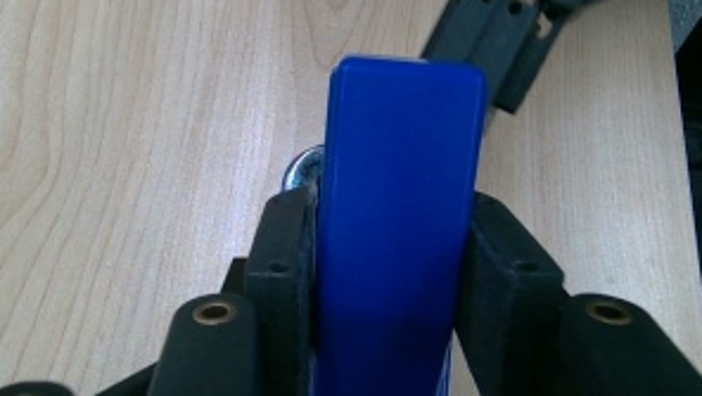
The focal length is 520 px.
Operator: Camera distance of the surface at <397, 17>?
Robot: 20.3 cm
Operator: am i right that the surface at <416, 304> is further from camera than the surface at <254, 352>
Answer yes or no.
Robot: yes
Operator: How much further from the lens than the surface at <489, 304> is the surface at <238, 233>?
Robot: 9.5 cm
